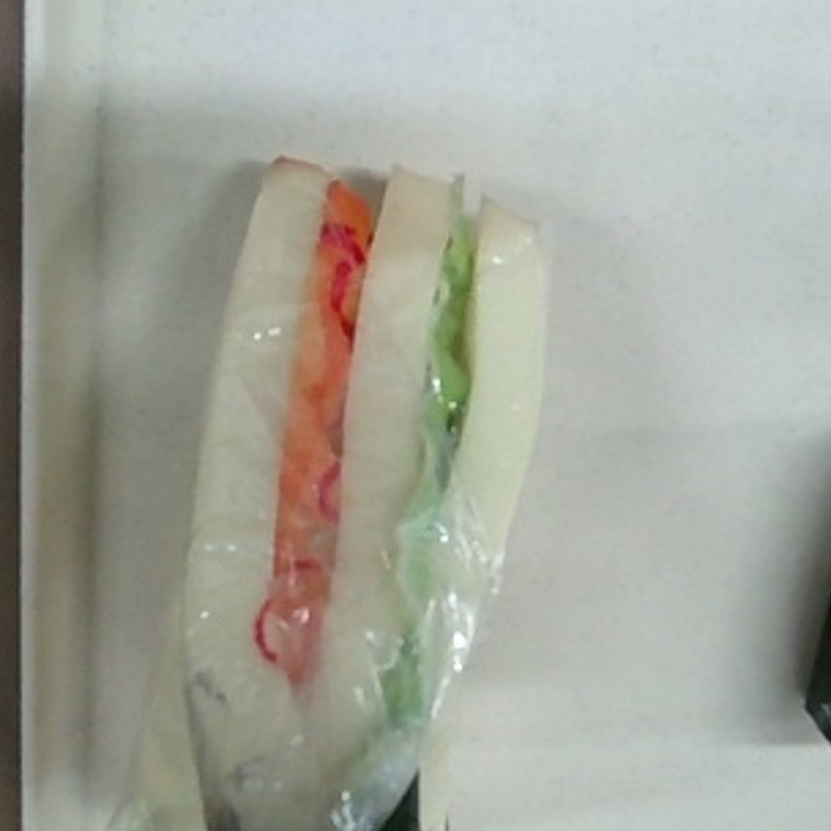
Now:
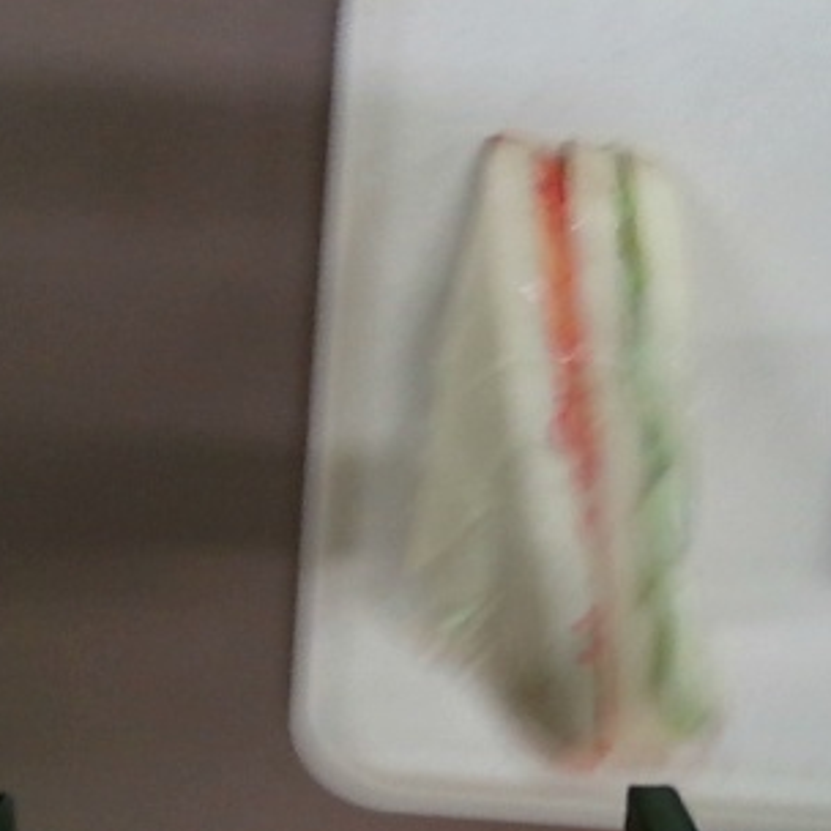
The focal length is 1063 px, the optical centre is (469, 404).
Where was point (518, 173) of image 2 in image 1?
[303, 214]
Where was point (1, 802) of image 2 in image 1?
on the gripper
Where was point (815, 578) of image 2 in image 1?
[716, 735]
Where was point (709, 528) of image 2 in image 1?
[578, 678]
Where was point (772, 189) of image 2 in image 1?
[648, 235]
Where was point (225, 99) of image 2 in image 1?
out of view
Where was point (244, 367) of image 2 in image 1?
out of view
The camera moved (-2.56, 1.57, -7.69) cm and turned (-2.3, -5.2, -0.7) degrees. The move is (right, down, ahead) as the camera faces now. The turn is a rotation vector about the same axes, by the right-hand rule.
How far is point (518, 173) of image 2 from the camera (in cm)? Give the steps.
Same point in image 1: (303, 214)
Lens distortion: small
Corrected for the turn = (303, 214) rotated by (2.3, 5.2, 0.7) degrees = (402, 170)
Disparity in x = 402 - 518 = -116 px
Pixels from centre = 402 - 469 = -67 px
Depth = (focal length · move right - pixels from centre · move ahead) / disparity = (1063 · (-2.56) - (-67) · (-7.69)) / (-116) = (-2721.28 - 515.23) / (-116) = -3236.51 / (-116) = 27.9 cm
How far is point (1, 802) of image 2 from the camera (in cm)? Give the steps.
Same point in image 1: it moves with the camera, so can't triangulate
Depth ≈ 13.9 cm
